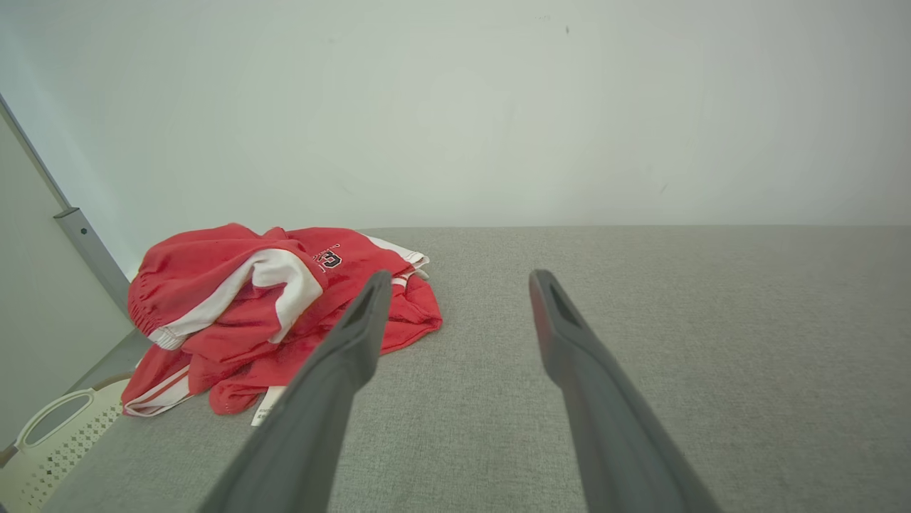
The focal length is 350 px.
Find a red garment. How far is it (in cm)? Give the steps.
Position in the image: (248, 314)
Endpoints: (133, 322), (439, 312)
Apparent size = √((439 − 133)² + (322 − 312)²) = 306 px
Real size ≈ 24.8 cm
Depth = focal length × real size ÷ apparent size = 350 × 24.8 ÷ 306 = 28.4 cm
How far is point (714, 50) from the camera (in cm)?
47.8
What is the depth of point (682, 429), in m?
0.223
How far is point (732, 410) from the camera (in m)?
0.229
